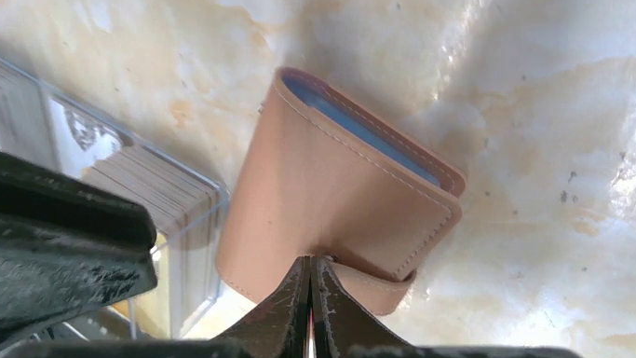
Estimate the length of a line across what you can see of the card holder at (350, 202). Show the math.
Actual size ≈ 7.8 cm
Edge pixels: (240, 173), (438, 240)
Size in the image = sqrt((438 - 240)^2 + (240 - 173)^2) = 209 px
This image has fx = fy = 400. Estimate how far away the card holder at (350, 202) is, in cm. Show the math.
Distance = focal length * actual size / size in the image = 400 * 7.8 / 209 = 14.9 cm
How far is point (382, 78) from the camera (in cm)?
13.2
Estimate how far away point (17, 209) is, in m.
0.084
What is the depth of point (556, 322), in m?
0.144
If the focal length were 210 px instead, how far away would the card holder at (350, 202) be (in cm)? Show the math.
Distance = focal length * actual size / size in the image = 210 * 7.8 / 209 = 7.8 cm
